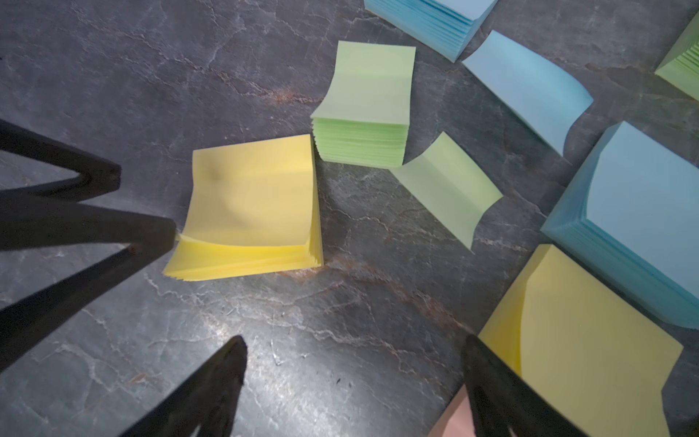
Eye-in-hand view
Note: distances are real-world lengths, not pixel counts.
Point (x=119, y=138) and point (x=356, y=254) are 0.185 metres apart.
From where the picture was taken, point (x=584, y=197) is about 0.129 metres away.
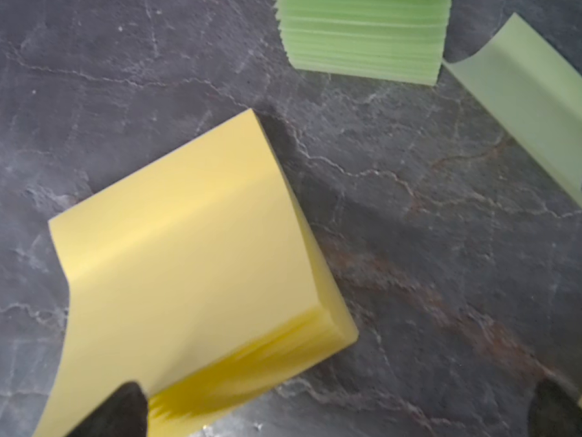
Point (x=573, y=366) and point (x=63, y=421) are 0.143 metres apart.
From where the picture was taken, point (x=493, y=141) is about 0.139 metres away.
